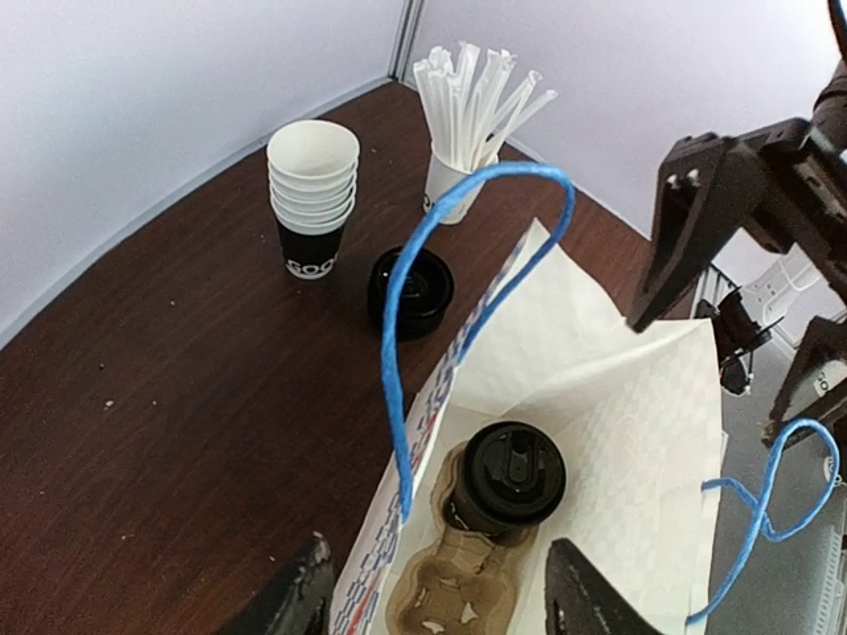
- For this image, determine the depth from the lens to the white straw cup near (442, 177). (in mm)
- 542 mm
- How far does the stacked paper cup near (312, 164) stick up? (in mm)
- 174 mm
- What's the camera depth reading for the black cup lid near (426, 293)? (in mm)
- 480 mm
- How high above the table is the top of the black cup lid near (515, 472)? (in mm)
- 131 mm
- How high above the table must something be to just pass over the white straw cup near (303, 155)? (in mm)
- 175 mm
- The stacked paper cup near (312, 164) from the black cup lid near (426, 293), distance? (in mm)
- 181 mm
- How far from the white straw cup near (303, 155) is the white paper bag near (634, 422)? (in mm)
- 379 mm
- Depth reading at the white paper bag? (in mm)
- 300 mm
